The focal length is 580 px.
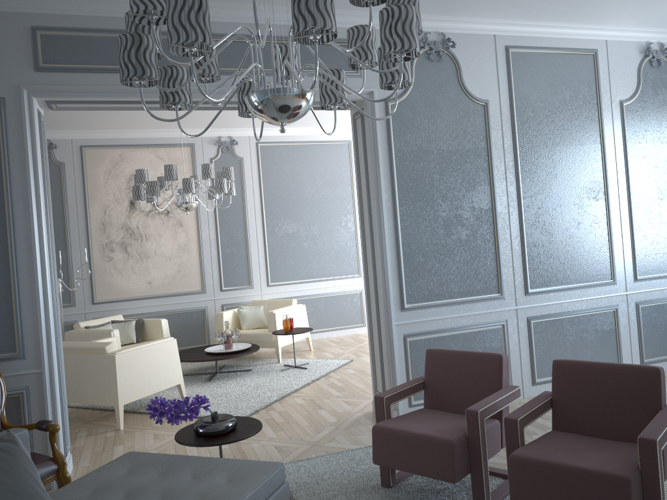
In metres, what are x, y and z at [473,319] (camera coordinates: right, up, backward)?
(0.99, -0.57, -4.09)

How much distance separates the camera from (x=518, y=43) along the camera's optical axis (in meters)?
4.28

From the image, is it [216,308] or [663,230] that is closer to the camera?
[663,230]

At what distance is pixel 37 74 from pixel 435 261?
2711 millimetres

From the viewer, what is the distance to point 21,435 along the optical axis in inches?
79.4

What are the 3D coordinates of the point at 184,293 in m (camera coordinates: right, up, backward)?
(-1.80, -0.65, -6.98)

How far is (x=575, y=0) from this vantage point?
3.90m

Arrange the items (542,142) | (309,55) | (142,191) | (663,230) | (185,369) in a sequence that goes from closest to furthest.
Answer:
(309,55) → (542,142) → (663,230) → (142,191) → (185,369)

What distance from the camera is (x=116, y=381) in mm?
4248

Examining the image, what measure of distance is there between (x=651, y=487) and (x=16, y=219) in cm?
324

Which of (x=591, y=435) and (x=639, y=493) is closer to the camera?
(x=639, y=493)

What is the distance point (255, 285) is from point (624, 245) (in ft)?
14.1

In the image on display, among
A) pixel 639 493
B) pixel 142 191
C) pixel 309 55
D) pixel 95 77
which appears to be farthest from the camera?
pixel 142 191

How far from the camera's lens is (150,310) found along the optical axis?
6.86 metres

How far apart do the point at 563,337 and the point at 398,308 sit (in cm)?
139

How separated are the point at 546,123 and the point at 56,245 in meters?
5.31

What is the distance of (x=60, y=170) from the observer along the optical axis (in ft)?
21.6

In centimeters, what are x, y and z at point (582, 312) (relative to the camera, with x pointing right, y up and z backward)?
(189, -55, -438)

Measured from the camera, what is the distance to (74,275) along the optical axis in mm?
6605

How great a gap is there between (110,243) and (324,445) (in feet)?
14.0

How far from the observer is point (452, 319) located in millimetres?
4034

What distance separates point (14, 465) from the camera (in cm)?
184

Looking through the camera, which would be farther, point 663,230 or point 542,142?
point 663,230
